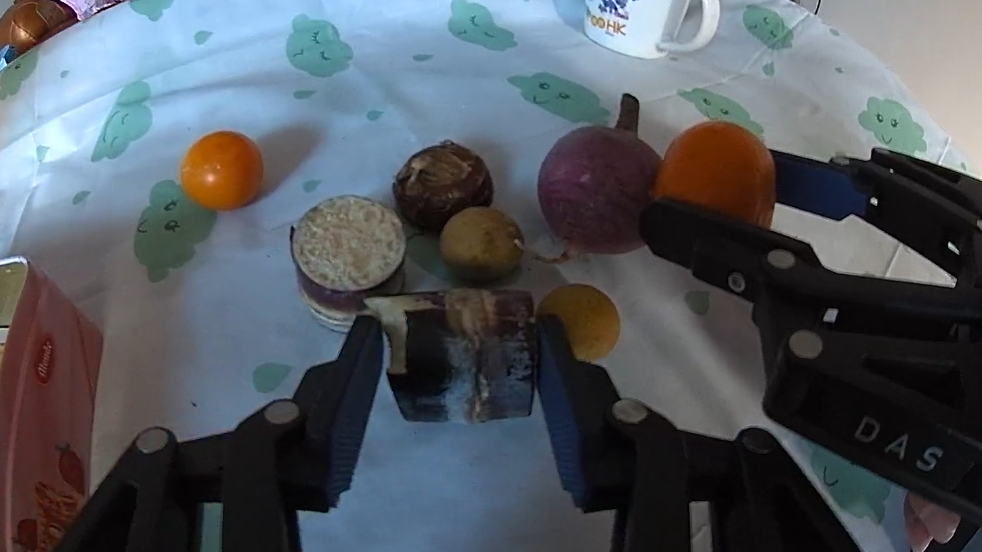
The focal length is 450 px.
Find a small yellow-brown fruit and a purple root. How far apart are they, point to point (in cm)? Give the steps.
Small yellow-brown fruit: at (482, 245), depth ~ 14.8 cm
Purple root: at (595, 188), depth ~ 13.8 cm
Difference in the image plane ~ 4.1 cm
Depth difference = 14.8 - 13.8 = 1.0 cm
Distance = sqrt(difference in the image plane**2 + depth difference**2) = sqrt(4.1**2 + 1.0**2) = 4.2 cm
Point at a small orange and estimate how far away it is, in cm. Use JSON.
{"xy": [221, 168], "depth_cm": 16.7}
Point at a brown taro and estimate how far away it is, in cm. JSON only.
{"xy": [442, 185], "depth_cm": 16.8}
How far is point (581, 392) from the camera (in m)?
0.084
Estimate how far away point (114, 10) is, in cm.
24.3
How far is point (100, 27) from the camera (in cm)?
23.5
